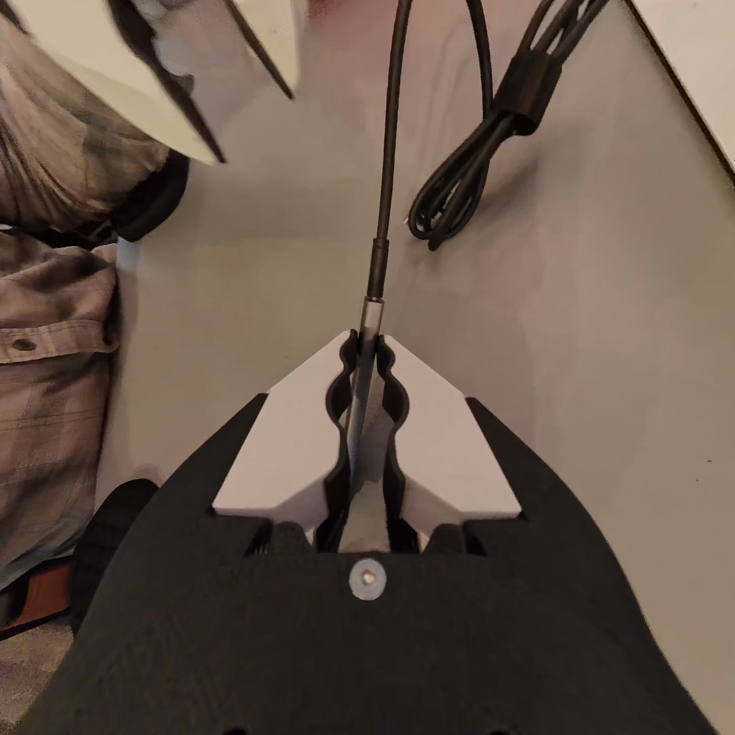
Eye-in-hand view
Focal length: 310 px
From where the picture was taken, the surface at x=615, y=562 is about 2.2 inches away.
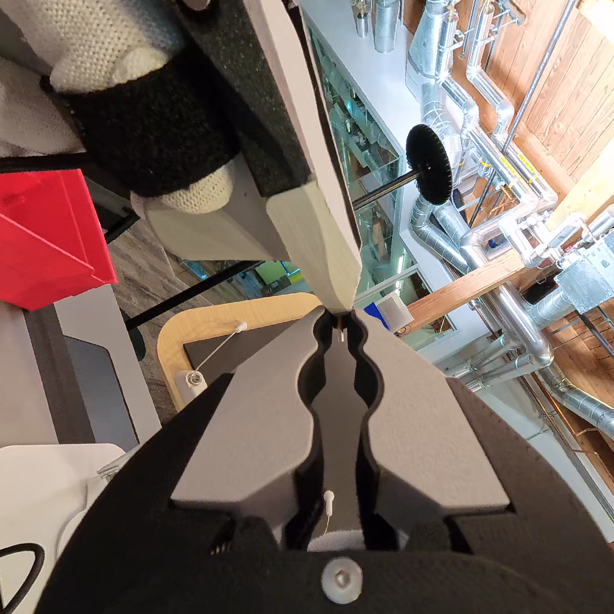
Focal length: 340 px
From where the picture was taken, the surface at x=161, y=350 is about 12.7 inches away.
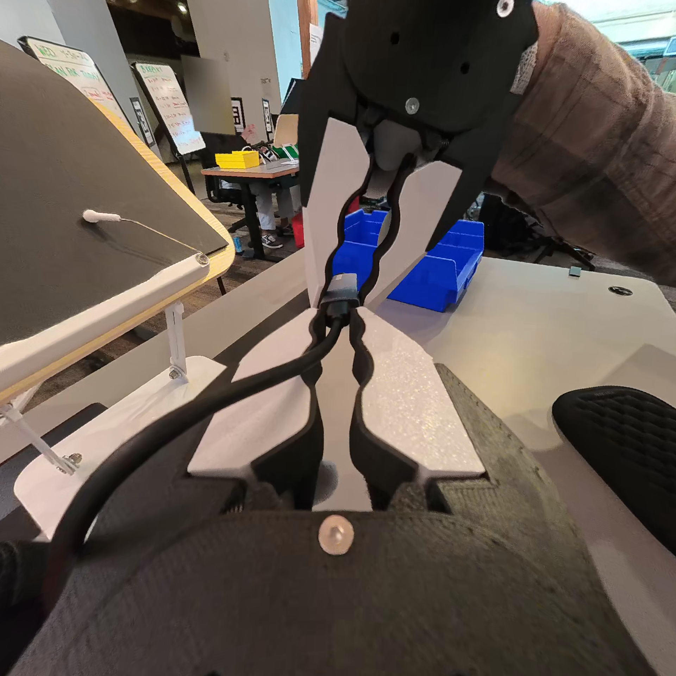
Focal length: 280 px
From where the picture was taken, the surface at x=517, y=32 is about 4.3 inches away.
